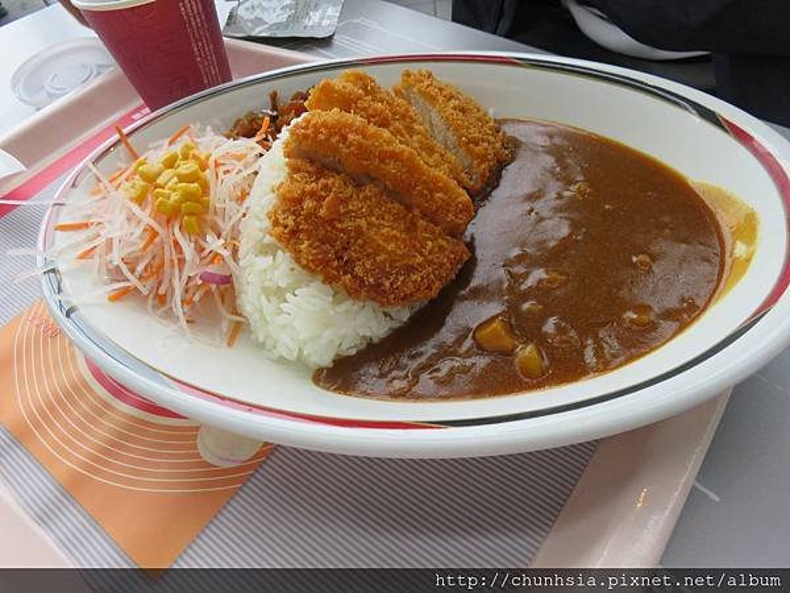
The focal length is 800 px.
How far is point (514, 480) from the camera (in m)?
0.31
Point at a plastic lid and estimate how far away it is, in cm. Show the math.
Position in the image: (59, 71)
Opposite edges: (13, 91), (105, 50)
Apparent size = √((105 - 13)² + (91 - 50)²) = 101 px
True size ≈ 7.2 cm
Depth = focal length · true size / apparent size = 800 · 7.2 / 101 = 57.0 cm
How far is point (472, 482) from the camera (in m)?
0.31
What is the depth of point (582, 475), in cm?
30.3
